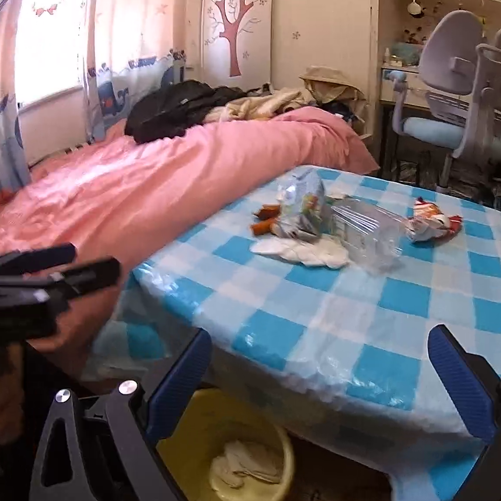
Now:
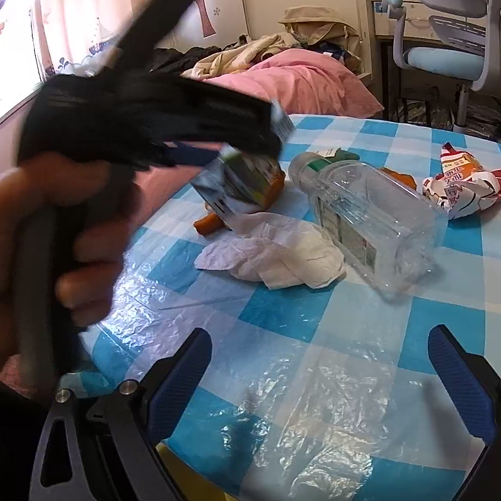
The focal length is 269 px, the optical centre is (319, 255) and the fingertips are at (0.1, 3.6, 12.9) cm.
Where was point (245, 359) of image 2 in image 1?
[289, 297]
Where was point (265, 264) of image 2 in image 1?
[301, 252]
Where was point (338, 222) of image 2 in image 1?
[345, 229]
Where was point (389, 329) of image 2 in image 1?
[372, 288]
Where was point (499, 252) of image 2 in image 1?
[444, 261]
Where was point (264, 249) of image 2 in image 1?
[300, 245]
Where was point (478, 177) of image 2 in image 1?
[434, 217]
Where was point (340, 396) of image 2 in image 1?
[345, 316]
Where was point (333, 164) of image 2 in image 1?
[342, 201]
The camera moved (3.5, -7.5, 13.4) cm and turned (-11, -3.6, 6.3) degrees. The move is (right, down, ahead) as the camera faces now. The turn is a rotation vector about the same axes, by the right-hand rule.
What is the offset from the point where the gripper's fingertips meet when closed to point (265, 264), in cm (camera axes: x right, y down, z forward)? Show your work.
Same point in image 1: (301, 252)
Lens distortion: small
With the camera's turn undone = (301, 252) rotated by (11, 3.6, -6.3) degrees = (315, 201)
Disparity in y = 201 - 264 = -63 px
Pixels from centre = 201 - 255 = -54 px
Depth = (focal length · move down - pixels from centre · move ahead) / disparity = (269 · (-7.5) - (-54) · 13.4) / (-63) = (-2017.5 - (-723.6)) / (-63) = -1293.9 / (-63) = 20.5 cm
Right of the camera = (x - centre x) · depth / focal length = (265 - 319) · 20.5 / 269 = -4.1 cm
Down from the camera = (y - centre y) · depth / focal length = (264 - 255) · 20.5 / 269 = 0.7 cm
From the fingertips = (right, down, depth) - fingertips = (-4.1, 0.7, 20.5) - (0.1, 3.6, 12.9) = (-4.2, -2.9, 7.6) cm
Would closing now pinch that exact spot? no
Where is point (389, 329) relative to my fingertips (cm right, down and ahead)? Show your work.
Same point in image 1: (372, 288)
Lens distortion: small
With the camera's turn undone = (372, 288) rotated by (11, 3.6, -6.3) degrees = (390, 229)
Disparity in y = 229 - 329 = -100 px
Pixels from centre = 229 - 255 = -26 px
Depth = (focal length · move down - pixels from centre · move ahead) / disparity = (269 · (-7.5) - (-26) · 13.4) / (-100) = (-2017.5 - (-348.4)) / (-100) = -1669.1 / (-100) = 16.7 cm
Right of the camera ≈ 4.5 cm
Down from the camera ≈ 4.8 cm
From the fingertips = (right, down, depth) - fingertips = (4.5, 4.8, 16.7) - (0.1, 3.6, 12.9) = (4.4, 1.2, 3.8) cm
Would closing now pinch that exact spot? no
